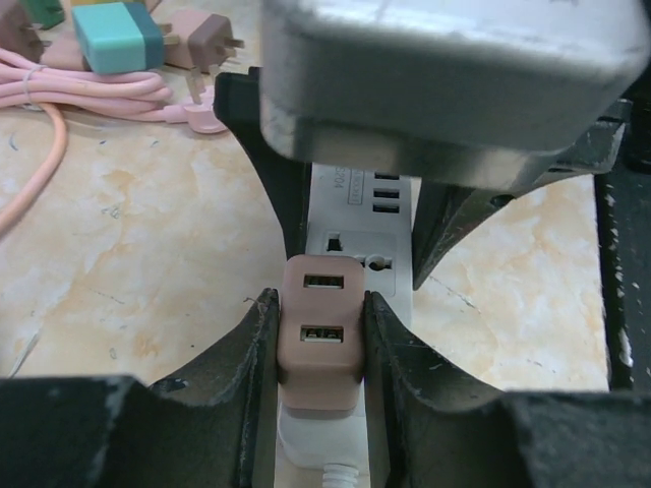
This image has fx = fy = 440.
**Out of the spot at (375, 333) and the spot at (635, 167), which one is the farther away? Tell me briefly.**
The spot at (635, 167) is the more distant one.

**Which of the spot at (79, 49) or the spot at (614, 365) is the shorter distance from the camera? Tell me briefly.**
The spot at (614, 365), I think.

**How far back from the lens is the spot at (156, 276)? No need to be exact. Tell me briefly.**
Roughly 23 centimeters.

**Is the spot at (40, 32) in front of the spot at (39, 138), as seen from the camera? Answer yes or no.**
no

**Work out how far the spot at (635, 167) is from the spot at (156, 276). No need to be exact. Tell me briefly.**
Straight line: 29 centimeters.

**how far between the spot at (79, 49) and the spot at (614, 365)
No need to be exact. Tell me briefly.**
Approximately 37 centimeters.

